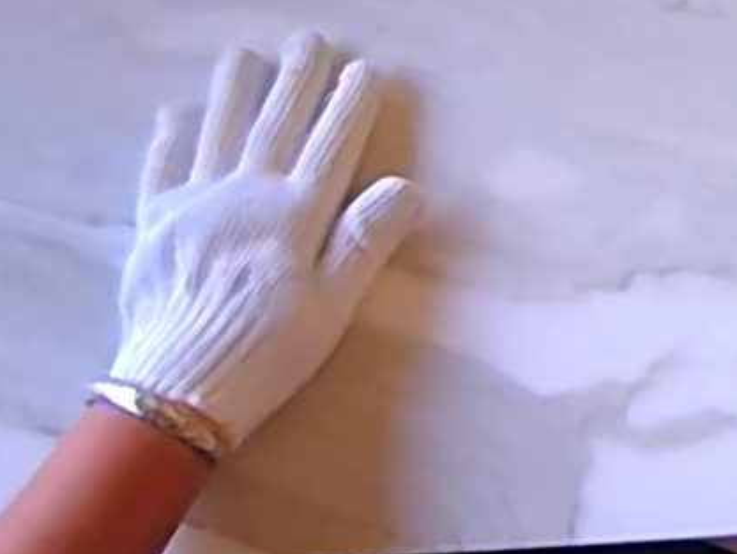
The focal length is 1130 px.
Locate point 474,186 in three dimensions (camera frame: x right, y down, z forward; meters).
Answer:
(0.048, -0.041, 0.511)

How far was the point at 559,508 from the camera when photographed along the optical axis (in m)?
0.470

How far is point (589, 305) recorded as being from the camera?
1.590ft

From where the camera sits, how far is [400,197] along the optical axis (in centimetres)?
49.4

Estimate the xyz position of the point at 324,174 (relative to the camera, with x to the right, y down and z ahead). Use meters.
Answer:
(-0.017, -0.045, 0.511)

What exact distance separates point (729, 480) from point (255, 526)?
7.64 inches

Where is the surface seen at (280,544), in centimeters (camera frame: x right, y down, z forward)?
(-3.1, 10.7, 49.3)

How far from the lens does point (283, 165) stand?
514 millimetres

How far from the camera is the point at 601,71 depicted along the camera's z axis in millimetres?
514

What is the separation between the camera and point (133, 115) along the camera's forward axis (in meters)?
0.554

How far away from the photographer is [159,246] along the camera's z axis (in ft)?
1.637

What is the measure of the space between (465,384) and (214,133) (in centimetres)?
16.0

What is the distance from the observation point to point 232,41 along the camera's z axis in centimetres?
55.5

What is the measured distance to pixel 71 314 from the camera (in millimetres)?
547
